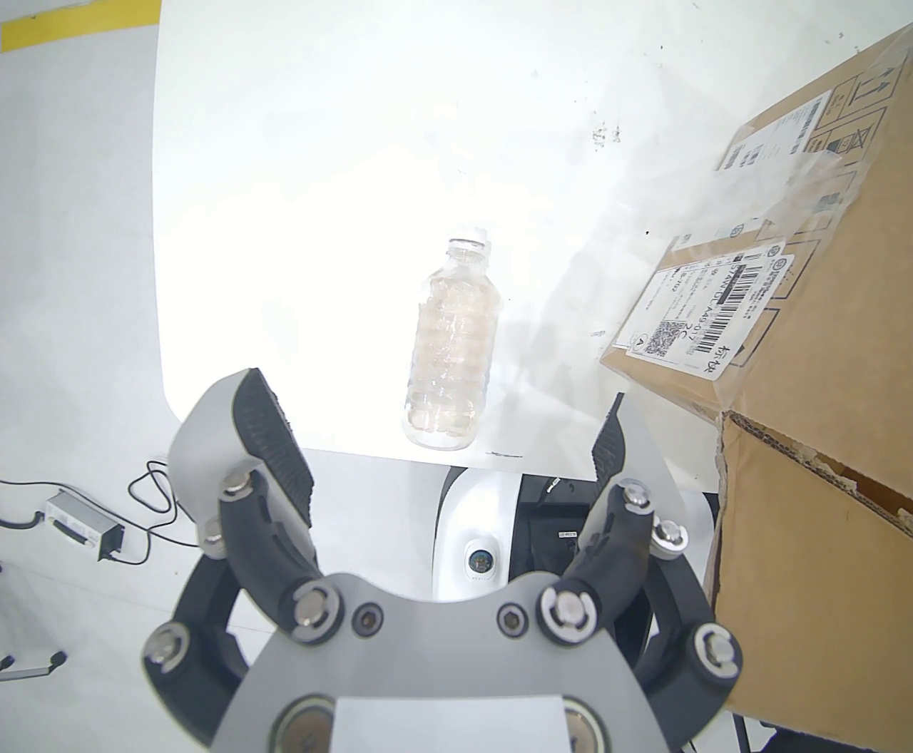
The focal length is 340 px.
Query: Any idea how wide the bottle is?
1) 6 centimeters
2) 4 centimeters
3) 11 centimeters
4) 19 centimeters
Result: 1
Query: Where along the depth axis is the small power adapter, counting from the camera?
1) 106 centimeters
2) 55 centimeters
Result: 1
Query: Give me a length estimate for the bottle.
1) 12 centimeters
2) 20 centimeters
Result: 2
